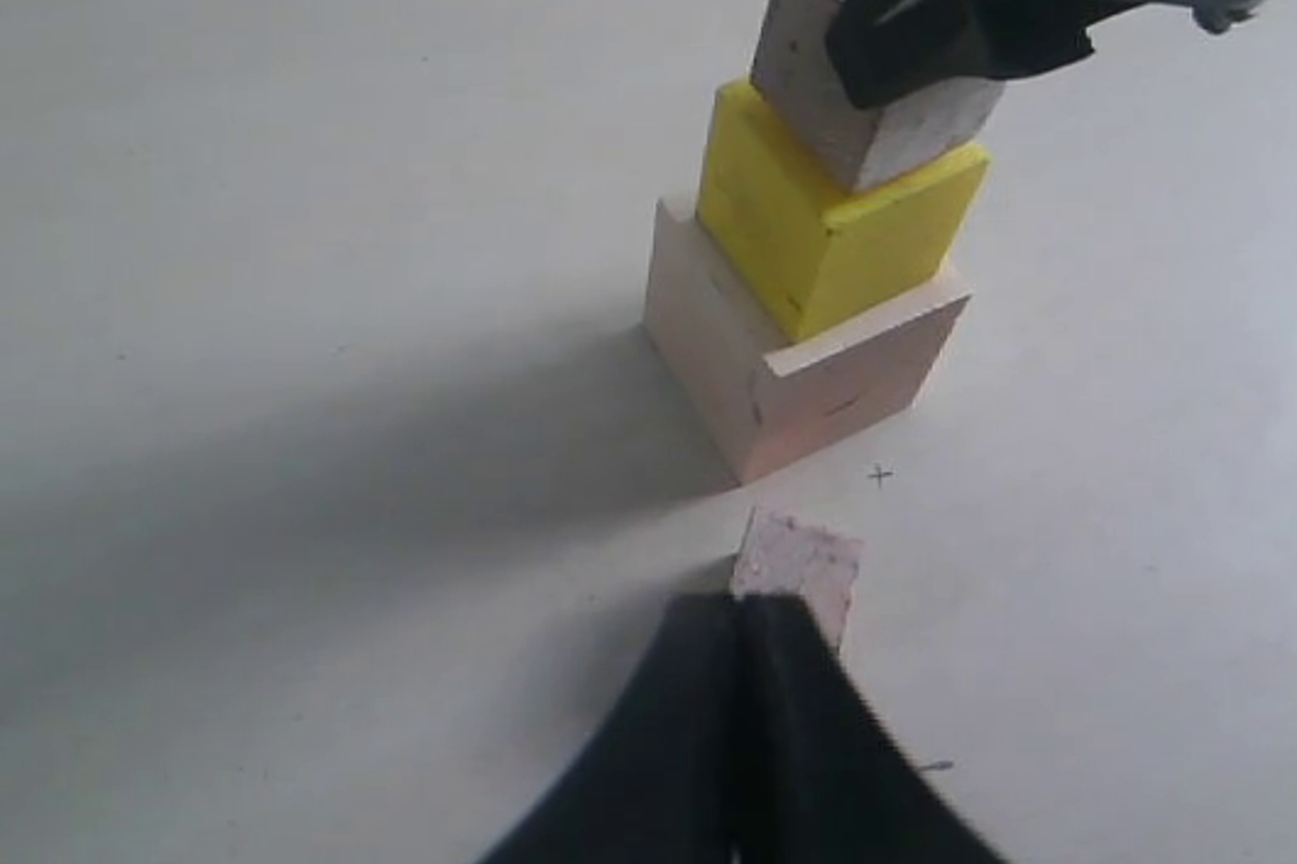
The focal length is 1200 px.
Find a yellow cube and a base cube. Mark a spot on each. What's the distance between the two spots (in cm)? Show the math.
Yellow cube: pixel (821, 253), depth ≈ 34.4 cm
Base cube: pixel (776, 400), depth ≈ 39.2 cm
Difference in the image plane ≈ 4.5 cm
Depth difference = 39.2 - 34.4 = 4.8 cm
Distance = √(difference in the image plane² + depth difference²) = √(4.5² + 4.8²) = 6.6 cm
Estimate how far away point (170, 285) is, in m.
0.455
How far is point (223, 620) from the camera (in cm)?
39.3
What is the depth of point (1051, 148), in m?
0.554
